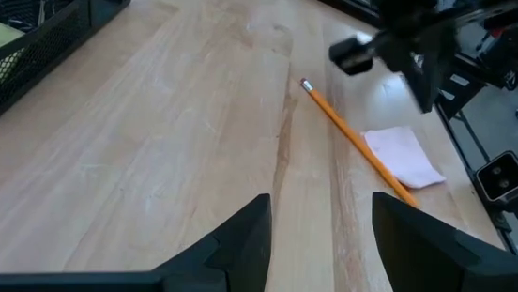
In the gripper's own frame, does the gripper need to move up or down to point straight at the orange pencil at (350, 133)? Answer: down
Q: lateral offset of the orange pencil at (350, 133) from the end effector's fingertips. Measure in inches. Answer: 1.8in right
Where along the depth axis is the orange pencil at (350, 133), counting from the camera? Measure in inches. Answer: 11.8in
